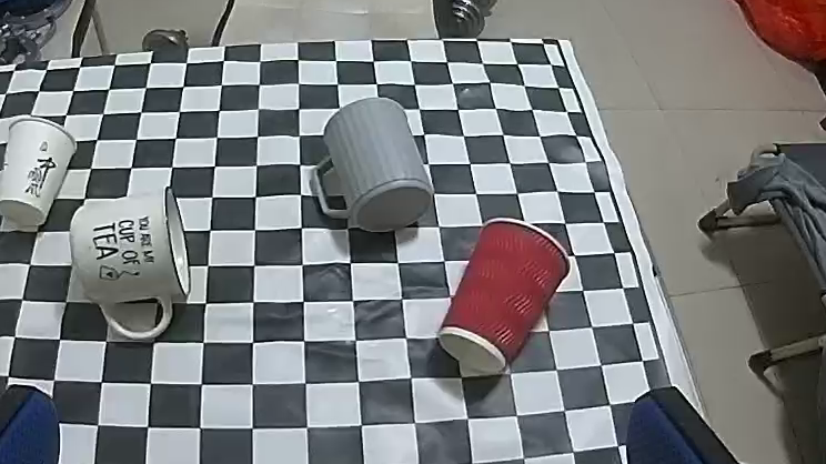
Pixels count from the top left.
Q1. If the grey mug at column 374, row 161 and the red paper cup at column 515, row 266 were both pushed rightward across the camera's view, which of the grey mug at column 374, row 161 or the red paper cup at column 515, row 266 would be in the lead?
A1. the red paper cup

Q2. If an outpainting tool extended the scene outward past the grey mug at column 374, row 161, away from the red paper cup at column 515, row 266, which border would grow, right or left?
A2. left

